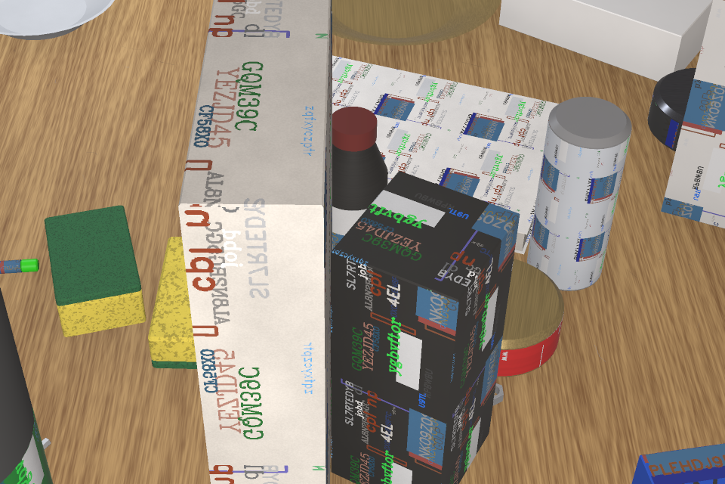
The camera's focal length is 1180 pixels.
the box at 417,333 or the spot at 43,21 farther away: the spot at 43,21
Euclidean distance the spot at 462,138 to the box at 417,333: 35.8 cm
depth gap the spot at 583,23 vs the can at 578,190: 26.6 cm
